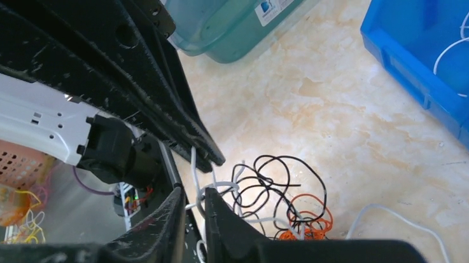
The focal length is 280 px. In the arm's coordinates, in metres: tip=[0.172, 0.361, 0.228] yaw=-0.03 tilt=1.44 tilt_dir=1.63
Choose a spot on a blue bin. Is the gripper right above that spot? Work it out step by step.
Blue bin: pixel (410, 28)
Spot straight below the gripper: (309, 256)
Error right in the image ≈ 0.167 m
Error up in the image ≈ 0.221 m
Image right, in the arm's axes = (cos(yaw), sin(yaw)) = (cos(-0.03), sin(-0.03)) = (1.000, -0.030)
Image up, in the arm's axes = (-sin(yaw), cos(yaw)) = (0.030, 1.000)
Move = error right · image right + error up · image up = 0.167 · (1.000, -0.030) + 0.221 · (0.030, 1.000) = (0.174, 0.216) m
New position = tip + move = (0.172, 0.361) + (0.174, 0.216) = (0.346, 0.577) m
Distance to move = √(0.174² + 0.216²) = 0.277 m
Lined up (within 0.02 m)? 0.277 ≥ 0.02, so no
